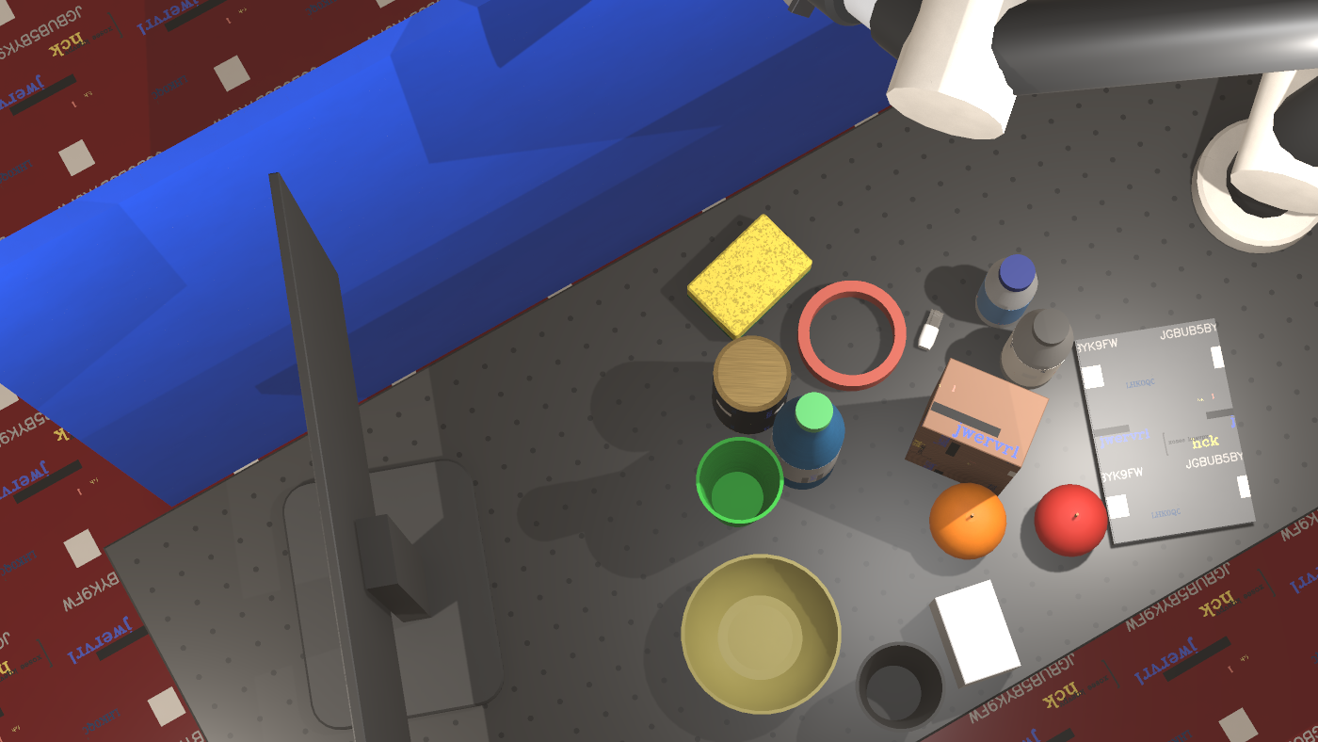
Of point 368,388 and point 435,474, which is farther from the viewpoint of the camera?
point 368,388

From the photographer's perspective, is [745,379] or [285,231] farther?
[745,379]

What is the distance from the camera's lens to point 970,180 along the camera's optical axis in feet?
7.736

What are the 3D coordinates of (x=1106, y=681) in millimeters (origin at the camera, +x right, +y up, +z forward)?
(524, -363, 3049)

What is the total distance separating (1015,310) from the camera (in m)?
2.259

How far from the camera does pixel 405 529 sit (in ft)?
7.521

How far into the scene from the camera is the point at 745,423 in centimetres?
225.6

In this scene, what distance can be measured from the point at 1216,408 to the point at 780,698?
465 mm

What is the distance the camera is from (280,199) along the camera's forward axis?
192.0cm

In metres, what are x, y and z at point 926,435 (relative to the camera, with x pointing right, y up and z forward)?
(0.223, -0.054, 2.167)

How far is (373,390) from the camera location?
310.4 centimetres

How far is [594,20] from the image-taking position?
89.86 inches

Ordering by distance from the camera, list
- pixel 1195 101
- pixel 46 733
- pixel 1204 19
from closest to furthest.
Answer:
pixel 1204 19
pixel 1195 101
pixel 46 733

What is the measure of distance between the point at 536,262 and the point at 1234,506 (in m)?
0.962

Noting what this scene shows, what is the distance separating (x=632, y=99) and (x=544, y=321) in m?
0.330

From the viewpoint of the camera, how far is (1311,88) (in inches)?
81.65

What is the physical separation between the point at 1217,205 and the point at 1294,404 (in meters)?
0.189
